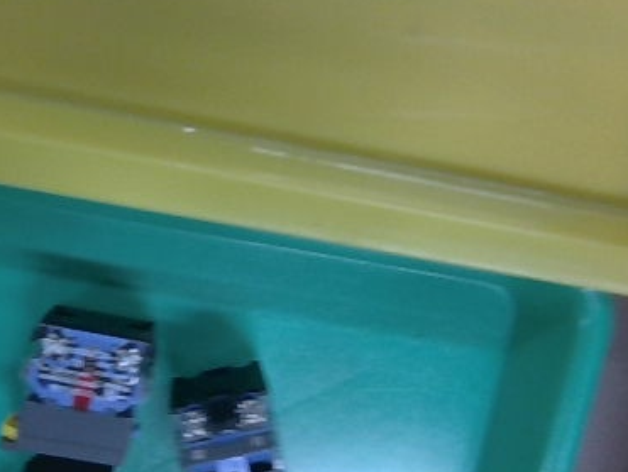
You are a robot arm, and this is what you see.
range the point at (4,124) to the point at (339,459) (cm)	15.2
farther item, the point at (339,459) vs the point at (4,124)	point at (339,459)
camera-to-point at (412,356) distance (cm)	26.3
